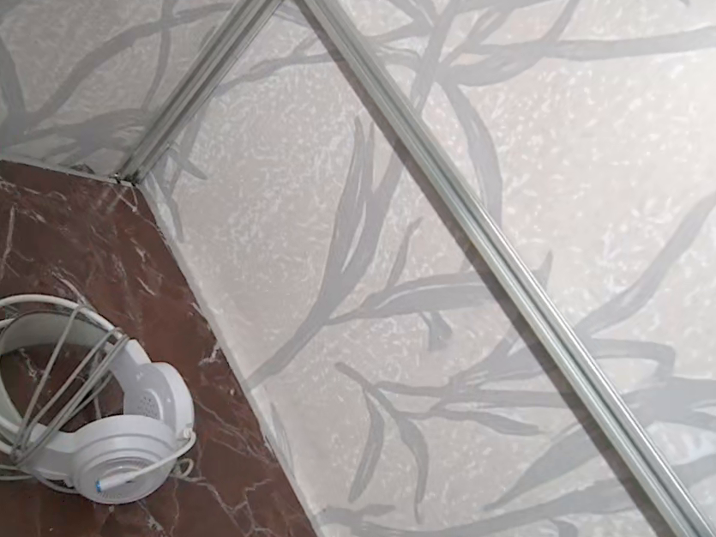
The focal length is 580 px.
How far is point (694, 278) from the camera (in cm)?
57.8
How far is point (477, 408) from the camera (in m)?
0.689
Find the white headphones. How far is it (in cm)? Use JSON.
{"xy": [106, 461], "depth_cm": 49.4}
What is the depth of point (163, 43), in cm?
81.7
